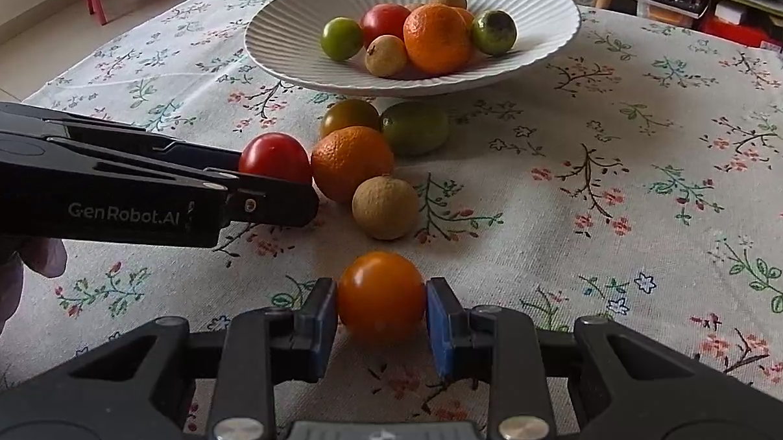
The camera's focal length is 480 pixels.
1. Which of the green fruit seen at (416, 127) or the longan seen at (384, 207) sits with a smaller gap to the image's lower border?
The longan.
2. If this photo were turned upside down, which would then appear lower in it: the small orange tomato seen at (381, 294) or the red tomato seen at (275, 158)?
The red tomato.
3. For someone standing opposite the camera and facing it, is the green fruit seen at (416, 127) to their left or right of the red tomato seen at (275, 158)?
Left.
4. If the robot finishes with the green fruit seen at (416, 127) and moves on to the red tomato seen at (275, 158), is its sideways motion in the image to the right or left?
Left.
